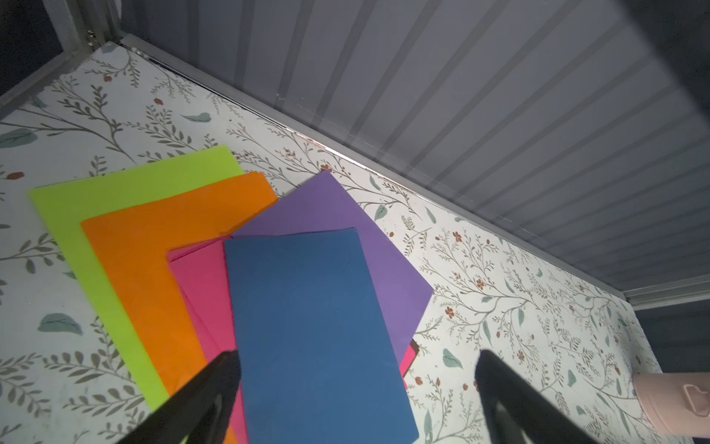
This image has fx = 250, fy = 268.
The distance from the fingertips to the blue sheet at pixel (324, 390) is 6 inches.
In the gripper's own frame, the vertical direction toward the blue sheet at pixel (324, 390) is down.
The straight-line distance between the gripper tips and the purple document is 9 inches.
